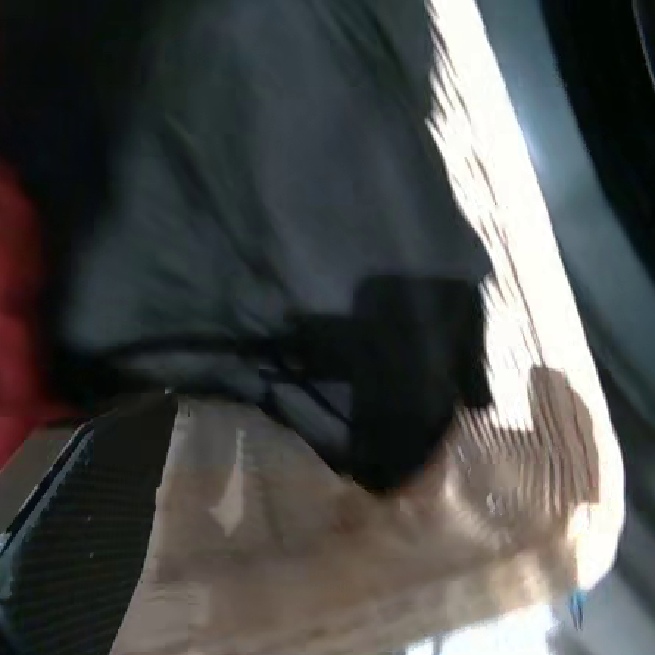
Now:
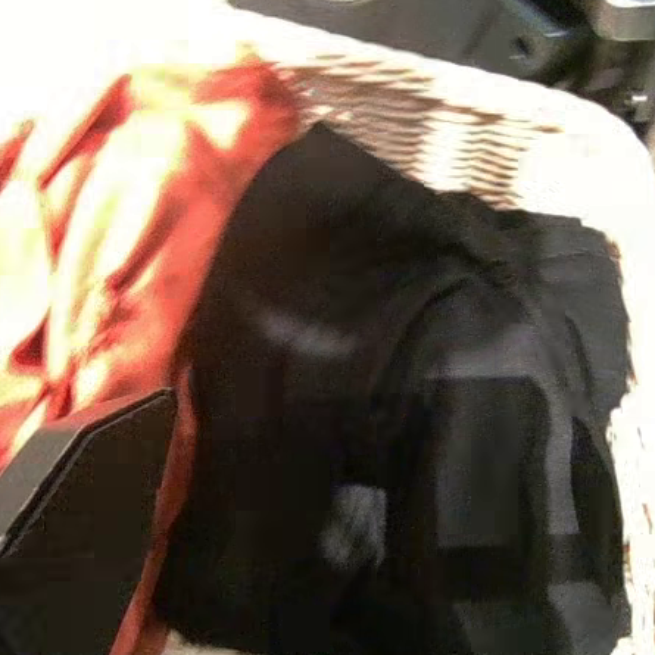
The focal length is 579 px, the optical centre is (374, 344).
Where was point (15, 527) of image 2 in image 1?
on the gripper
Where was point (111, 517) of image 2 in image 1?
on the gripper
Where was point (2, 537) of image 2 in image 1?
on the gripper
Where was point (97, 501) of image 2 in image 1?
on the gripper
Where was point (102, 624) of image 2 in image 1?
on the gripper
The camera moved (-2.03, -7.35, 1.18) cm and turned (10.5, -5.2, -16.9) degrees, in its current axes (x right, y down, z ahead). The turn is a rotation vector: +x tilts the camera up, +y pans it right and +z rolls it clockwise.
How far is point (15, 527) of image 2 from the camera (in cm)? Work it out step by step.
In image 1: it moves with the camera, so can't triangulate
Depth by eye ≈ 6.1 cm
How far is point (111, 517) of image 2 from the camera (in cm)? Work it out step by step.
In image 1: it moves with the camera, so can't triangulate
Depth by eye ≈ 7.9 cm
